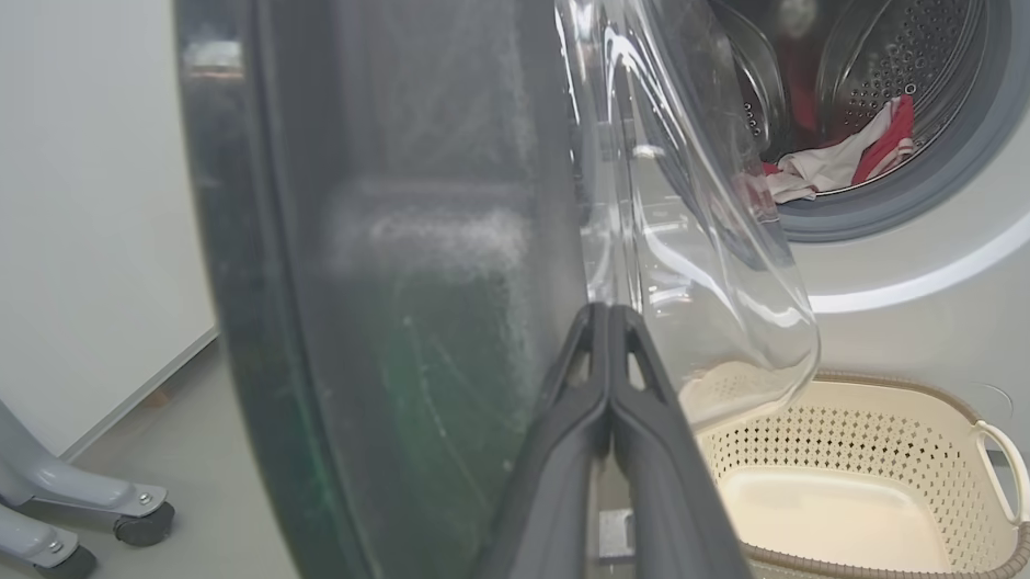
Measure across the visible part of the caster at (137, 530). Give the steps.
True span ≈ 6.4 cm
Edge pixels: (116, 537), (172, 519)
Apparent span = √((172 − 116)² + (537 − 519)²) = 59 px
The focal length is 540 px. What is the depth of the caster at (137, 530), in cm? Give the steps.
Depth = focal length × true span ÷ apparent span = 540 × 6.4 ÷ 59 = 58.6 cm
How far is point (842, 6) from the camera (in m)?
0.687
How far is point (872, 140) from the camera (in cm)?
54.7
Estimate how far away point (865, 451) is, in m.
0.575
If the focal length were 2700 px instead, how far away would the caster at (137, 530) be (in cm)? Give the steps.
Depth = focal length × true span ÷ apparent span = 2700 × 6.4 ÷ 59 = 292.9 cm
